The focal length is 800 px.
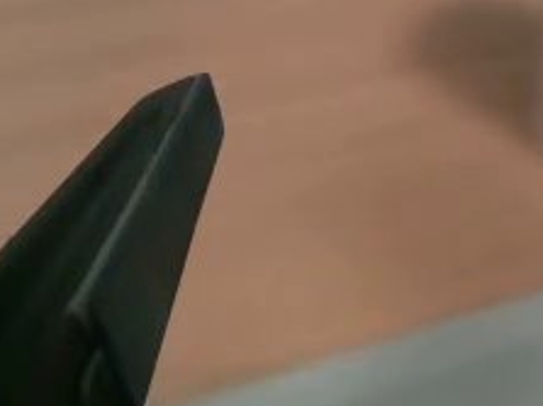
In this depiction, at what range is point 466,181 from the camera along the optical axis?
545 millimetres

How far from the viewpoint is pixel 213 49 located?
705 mm

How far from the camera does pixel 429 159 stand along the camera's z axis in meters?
0.567

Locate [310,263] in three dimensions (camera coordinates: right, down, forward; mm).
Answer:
(27, 38, 510)

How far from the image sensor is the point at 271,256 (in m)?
0.521

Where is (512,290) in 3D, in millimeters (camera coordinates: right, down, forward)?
(148, 55, 471)

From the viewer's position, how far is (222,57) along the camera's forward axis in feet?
2.276

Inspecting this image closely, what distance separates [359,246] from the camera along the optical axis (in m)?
0.515

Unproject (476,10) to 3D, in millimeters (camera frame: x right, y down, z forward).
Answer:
(189, -180, 705)

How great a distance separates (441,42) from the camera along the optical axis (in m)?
0.675

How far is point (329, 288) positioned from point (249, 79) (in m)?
0.240

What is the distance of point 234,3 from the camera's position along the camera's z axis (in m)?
0.762

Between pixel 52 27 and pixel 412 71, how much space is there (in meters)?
0.335

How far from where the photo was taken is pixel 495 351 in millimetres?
538
